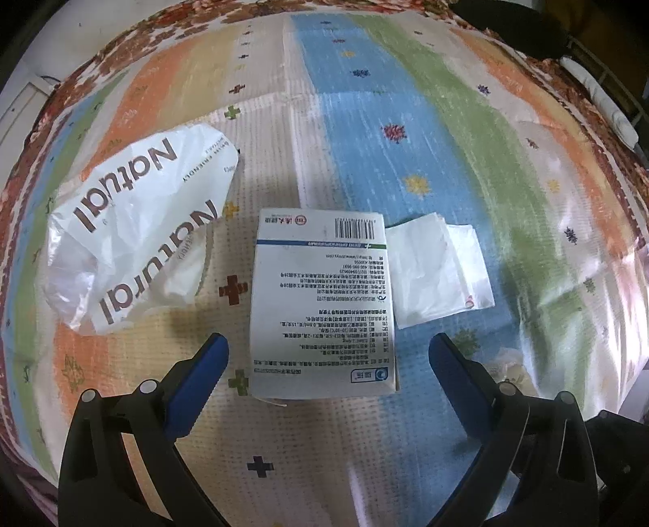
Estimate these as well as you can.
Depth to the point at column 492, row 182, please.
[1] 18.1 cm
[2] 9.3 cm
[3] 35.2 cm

[1] 18.1 cm

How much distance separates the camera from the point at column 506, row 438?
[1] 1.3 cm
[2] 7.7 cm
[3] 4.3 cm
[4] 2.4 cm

[3] 4.3 cm

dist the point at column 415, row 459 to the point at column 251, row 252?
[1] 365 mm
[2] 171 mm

[2] 171 mm

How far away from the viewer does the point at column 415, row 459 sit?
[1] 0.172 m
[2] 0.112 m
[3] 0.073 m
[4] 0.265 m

[2] 0.112 m

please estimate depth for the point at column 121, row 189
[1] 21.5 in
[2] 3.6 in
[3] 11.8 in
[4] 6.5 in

[2] 3.6 in

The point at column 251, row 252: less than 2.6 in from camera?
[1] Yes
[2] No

[2] No

